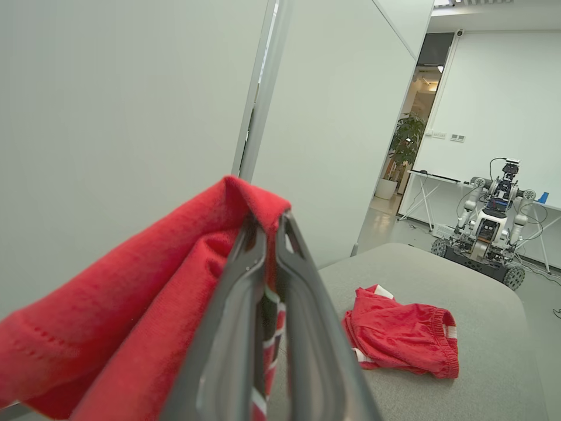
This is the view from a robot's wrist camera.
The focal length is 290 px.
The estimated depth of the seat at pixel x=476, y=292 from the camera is 92.2 centimetres.
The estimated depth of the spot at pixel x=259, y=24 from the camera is 64.0 centimetres.
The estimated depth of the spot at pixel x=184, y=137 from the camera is 60.1 centimetres.
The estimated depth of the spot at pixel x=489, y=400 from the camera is 45.3 centimetres.
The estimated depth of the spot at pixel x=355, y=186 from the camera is 137.0 centimetres.
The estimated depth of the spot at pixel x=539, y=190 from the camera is 310.1 centimetres.
